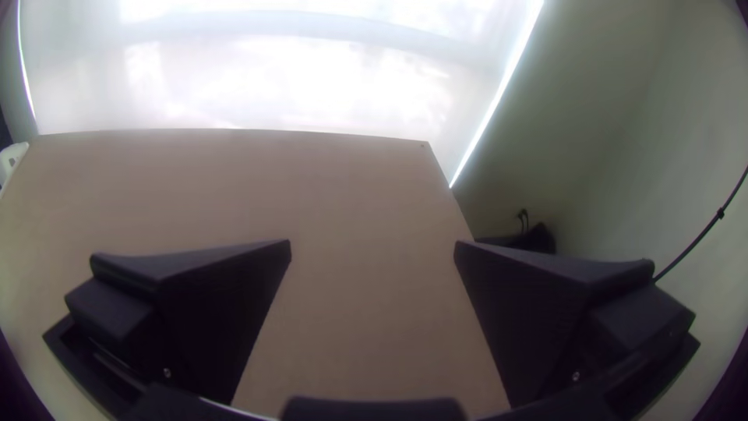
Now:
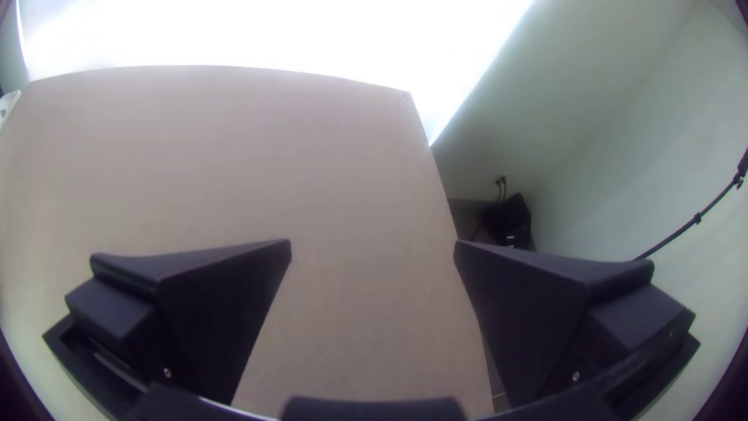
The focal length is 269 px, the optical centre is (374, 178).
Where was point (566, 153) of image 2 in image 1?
[583, 175]
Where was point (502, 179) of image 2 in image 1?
[524, 212]
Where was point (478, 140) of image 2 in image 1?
[496, 177]
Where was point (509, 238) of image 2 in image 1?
hidden
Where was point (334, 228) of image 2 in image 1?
[369, 296]
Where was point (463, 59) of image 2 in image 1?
[474, 98]
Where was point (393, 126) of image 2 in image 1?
[416, 180]
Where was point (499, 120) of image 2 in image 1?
[515, 154]
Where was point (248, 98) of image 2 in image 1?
[265, 163]
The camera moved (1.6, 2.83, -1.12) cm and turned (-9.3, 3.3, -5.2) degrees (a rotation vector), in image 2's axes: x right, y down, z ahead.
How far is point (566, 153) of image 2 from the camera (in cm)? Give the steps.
Match in image 1: (583, 175)
Lens distortion: too large to triangulate
Estimated depth ≈ 120.3 cm
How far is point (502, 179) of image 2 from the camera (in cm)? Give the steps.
Match in image 1: (524, 212)
Lens distortion: too large to triangulate
Estimated depth ≈ 135.0 cm
